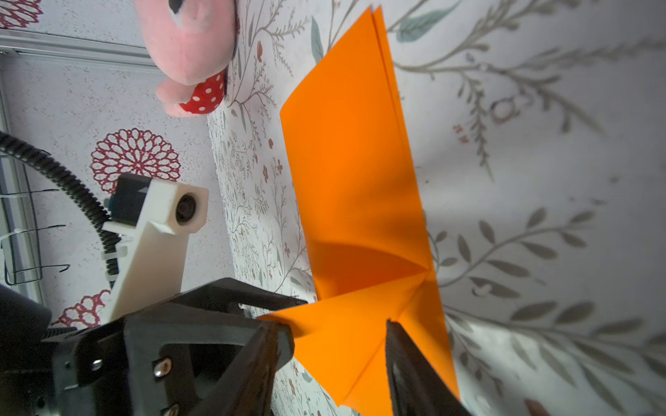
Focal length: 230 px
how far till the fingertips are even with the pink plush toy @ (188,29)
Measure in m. 0.189 m
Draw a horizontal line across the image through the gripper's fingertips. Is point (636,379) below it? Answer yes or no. Yes
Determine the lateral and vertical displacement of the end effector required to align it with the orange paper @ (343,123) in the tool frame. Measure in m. 0.008 m right, then 0.067 m up
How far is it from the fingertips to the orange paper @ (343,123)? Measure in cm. 9.3 cm
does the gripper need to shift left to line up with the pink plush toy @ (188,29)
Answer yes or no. Yes
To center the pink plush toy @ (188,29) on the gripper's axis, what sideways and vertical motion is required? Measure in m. 0.124 m left, then 0.123 m up
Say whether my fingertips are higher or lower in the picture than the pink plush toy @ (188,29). Lower
